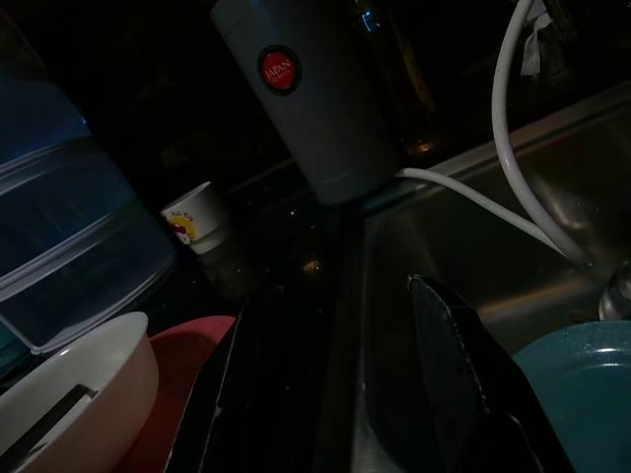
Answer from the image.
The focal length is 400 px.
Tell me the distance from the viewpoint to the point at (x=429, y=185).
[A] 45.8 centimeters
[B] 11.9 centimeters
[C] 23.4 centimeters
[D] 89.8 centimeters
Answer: A
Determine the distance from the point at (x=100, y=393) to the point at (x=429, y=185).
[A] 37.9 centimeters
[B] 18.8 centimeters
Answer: A
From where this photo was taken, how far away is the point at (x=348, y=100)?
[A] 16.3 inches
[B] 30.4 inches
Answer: A
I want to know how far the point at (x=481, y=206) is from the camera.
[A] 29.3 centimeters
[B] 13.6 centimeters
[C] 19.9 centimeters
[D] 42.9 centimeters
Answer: D
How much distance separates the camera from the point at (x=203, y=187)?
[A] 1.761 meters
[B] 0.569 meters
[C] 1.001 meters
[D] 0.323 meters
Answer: B
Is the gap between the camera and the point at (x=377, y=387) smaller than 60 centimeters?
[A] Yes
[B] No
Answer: A
